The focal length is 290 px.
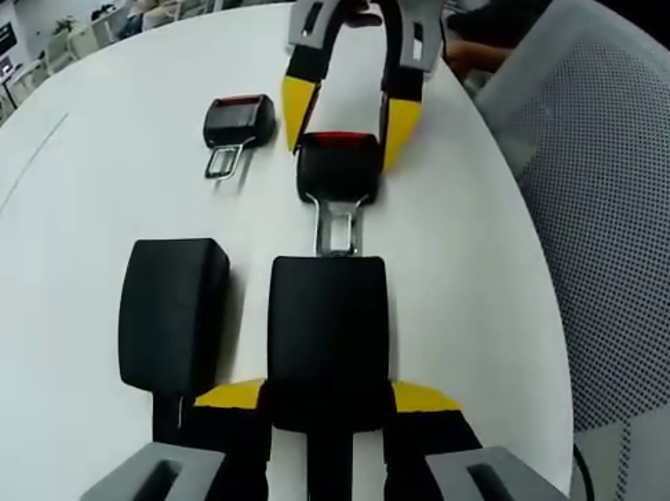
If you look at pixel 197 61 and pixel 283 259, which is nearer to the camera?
pixel 283 259

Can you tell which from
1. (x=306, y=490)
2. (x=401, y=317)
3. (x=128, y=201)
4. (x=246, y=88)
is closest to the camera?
(x=306, y=490)

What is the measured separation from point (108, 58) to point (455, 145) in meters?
0.66

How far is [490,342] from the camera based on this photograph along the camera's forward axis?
145 millimetres

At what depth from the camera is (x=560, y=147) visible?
18.1cm

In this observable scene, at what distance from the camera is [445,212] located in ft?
0.61

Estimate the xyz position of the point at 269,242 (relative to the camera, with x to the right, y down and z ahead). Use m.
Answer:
(-0.038, -0.004, 0.168)

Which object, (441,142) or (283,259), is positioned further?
(441,142)

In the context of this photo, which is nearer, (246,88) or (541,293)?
(541,293)

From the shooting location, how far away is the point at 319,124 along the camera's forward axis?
0.735 ft

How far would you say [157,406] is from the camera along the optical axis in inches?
4.30

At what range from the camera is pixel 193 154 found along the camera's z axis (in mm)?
203

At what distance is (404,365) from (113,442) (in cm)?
17.0

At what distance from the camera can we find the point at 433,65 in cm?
15.7

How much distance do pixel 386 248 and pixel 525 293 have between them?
0.325 feet

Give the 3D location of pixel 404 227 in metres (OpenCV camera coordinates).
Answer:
(0.043, -0.014, 0.179)

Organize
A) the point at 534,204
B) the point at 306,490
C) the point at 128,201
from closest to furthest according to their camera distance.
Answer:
the point at 306,490 < the point at 128,201 < the point at 534,204

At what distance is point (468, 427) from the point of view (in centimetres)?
7.0

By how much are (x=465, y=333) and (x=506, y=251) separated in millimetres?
68

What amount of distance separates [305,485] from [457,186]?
210mm

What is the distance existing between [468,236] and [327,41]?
0.510ft

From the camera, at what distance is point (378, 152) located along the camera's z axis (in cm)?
17.6

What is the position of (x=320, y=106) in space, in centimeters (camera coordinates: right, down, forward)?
(-1.2, -12.8, 23.8)
